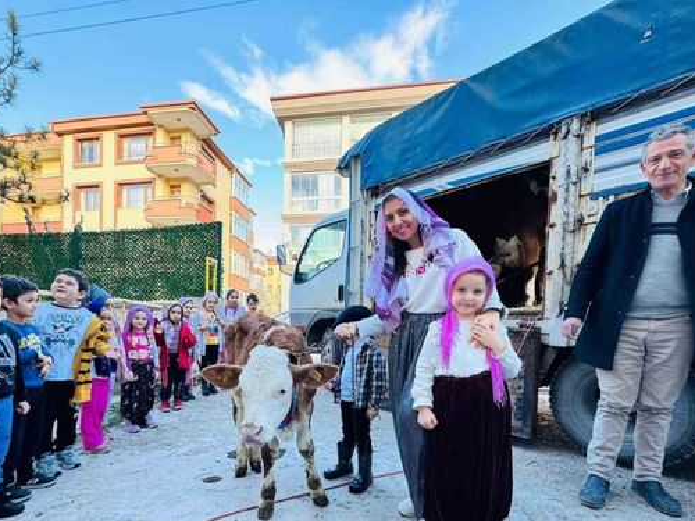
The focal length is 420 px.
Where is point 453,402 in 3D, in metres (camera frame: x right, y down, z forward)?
(0.45, 0.61, 1.85)

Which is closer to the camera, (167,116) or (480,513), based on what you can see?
(480,513)

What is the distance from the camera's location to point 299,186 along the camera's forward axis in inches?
914

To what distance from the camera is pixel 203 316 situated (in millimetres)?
6311

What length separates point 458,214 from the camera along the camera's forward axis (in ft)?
20.2

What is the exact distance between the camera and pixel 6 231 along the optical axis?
69.8ft

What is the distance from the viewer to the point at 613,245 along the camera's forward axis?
2.56 m

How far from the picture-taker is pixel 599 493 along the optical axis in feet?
8.38

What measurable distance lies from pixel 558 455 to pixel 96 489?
136 inches

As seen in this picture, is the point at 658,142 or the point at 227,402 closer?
the point at 658,142

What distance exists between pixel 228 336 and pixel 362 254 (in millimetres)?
1879

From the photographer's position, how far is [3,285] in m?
2.66

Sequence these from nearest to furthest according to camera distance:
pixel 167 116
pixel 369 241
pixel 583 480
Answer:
pixel 583 480 → pixel 369 241 → pixel 167 116

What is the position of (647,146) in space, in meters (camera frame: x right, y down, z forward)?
(1.61, -0.62, 2.40)

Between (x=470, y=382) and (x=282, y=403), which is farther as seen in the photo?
(x=282, y=403)

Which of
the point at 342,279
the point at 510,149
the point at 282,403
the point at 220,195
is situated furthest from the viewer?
the point at 220,195

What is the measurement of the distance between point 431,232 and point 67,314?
2.81 m

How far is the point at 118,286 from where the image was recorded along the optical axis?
9.38 metres

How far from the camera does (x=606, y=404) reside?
2561mm

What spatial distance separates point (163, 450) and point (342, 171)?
381 cm

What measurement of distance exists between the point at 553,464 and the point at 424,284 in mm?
2131

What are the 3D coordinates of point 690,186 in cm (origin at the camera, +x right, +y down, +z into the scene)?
(190, -41, 250)

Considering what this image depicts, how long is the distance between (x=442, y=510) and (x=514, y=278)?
4.76 meters
